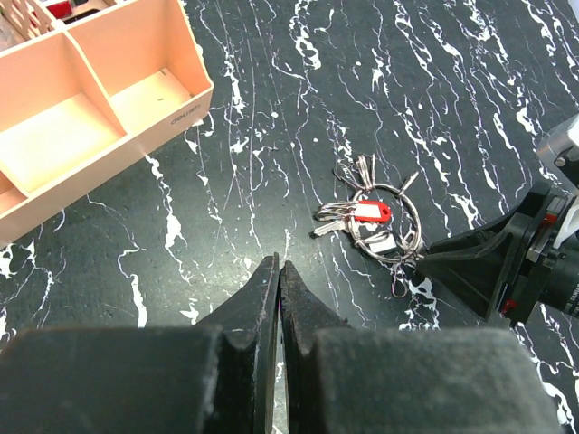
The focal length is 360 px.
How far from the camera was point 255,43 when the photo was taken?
1.235 ft

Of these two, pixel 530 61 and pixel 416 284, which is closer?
pixel 416 284

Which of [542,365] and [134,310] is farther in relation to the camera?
[542,365]

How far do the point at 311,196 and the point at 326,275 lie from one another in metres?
0.076

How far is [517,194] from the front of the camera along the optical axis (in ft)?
1.418

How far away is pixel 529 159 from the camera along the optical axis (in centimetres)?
45.8

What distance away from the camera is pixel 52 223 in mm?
268

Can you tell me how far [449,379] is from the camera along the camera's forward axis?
0.100 feet

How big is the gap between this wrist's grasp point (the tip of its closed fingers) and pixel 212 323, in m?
0.072

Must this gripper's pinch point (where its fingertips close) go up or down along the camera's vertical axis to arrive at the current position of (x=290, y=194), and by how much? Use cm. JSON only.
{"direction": "up", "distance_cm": 4.2}

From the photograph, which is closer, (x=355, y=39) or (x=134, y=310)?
(x=134, y=310)

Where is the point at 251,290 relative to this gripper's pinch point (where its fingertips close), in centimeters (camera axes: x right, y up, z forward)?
(-0.7, -0.1, -4.9)

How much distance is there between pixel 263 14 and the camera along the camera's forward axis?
15.41 inches

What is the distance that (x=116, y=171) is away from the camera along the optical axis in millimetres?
287

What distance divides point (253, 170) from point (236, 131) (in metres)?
0.042

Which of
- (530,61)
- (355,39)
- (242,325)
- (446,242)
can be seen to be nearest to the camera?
(242,325)

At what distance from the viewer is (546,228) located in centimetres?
23.8

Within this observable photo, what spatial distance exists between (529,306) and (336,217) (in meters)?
0.170

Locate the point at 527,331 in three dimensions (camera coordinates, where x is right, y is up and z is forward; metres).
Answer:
(0.263, -0.120, 0.376)

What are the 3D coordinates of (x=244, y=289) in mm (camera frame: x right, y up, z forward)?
(-11, -20, 102)

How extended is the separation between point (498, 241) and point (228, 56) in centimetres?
30.0

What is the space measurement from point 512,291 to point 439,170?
0.177 m

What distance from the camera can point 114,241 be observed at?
0.910ft

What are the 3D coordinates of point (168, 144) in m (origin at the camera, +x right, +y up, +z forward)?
(-0.101, 0.067, 0.315)

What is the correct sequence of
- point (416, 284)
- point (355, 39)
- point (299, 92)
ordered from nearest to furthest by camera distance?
point (416, 284) → point (299, 92) → point (355, 39)

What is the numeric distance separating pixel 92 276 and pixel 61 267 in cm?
2.3

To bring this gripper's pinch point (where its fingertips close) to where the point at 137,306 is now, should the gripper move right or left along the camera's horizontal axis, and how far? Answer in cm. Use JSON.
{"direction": "left", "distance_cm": 10.9}
